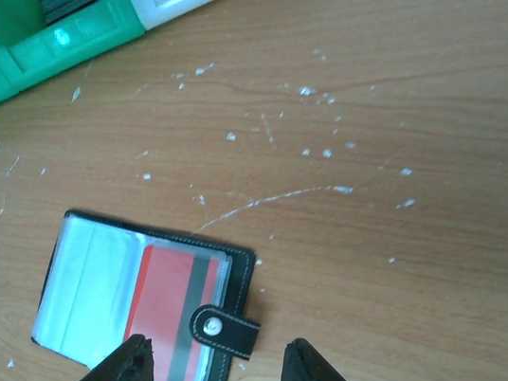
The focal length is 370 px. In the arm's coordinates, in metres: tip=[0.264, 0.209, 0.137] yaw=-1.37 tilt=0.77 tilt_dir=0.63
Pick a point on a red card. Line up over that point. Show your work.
Red card: at (169, 303)
Where the gripper would land: (306, 323)
Gap right in the image ≈ -0.083 m
Gap up in the image ≈ 0.012 m
Image right, in the arm's axes = (cos(yaw), sin(yaw)) = (cos(-1.37), sin(-1.37)) = (0.199, -0.980)
Image up, in the arm's axes = (-sin(yaw), cos(yaw)) = (0.980, 0.199)
Move = gap right × image right + gap up × image up = -0.083 × (0.199, -0.980) + 0.012 × (0.980, 0.199) = (-0.005, 0.084) m
New position = tip + move = (0.264, 0.209) + (-0.005, 0.084) = (0.259, 0.293) m
Length of the move = √((-0.005)² + 0.084²) = 0.084 m
Already lined up (within 0.02 m)? 0.084 ≥ 0.02, so no
